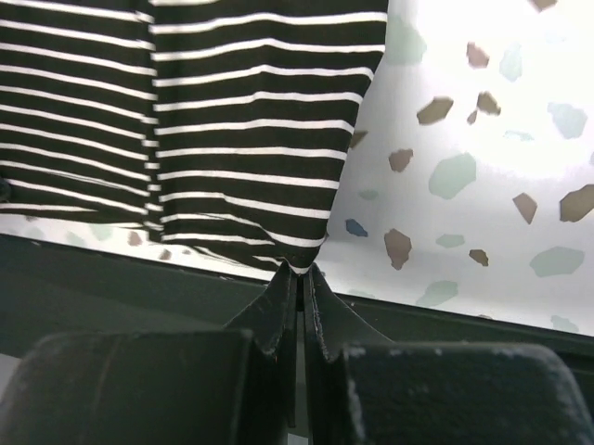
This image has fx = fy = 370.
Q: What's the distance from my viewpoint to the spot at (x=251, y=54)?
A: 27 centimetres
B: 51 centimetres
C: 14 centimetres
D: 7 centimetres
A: C: 14 centimetres
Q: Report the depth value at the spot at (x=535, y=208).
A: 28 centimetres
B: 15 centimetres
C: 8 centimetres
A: B: 15 centimetres
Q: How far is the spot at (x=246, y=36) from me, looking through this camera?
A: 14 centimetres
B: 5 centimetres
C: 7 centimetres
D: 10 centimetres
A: A: 14 centimetres
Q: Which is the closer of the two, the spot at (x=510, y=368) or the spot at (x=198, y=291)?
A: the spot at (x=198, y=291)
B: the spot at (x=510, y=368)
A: B: the spot at (x=510, y=368)
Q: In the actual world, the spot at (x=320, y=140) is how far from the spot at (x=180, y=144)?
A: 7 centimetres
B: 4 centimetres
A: A: 7 centimetres
